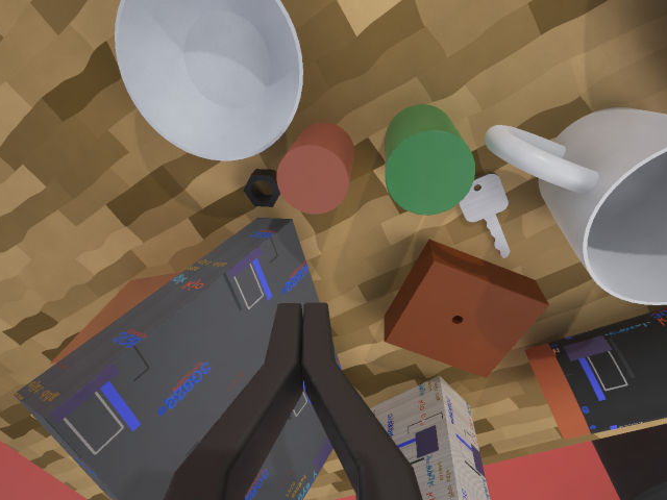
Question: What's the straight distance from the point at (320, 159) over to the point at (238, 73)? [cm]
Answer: 6.9

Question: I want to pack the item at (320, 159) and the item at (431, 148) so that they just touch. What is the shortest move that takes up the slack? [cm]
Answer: 1.7

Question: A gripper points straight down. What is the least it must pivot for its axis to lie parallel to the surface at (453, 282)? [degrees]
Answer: 90

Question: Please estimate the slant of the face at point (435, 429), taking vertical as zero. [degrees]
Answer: 0

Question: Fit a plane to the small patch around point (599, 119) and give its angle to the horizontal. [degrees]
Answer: 85

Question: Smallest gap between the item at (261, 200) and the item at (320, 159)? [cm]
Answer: 1.4

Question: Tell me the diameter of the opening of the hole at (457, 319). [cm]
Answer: 0.6

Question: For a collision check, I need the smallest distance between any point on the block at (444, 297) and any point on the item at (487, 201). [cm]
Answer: 0.7

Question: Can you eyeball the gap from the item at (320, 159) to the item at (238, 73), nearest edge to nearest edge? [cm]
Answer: 0.7

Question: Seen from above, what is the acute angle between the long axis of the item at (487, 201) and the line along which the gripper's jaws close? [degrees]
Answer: 62

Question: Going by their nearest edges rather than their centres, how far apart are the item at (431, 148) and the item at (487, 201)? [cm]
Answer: 1.6

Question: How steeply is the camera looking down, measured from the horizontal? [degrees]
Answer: 59

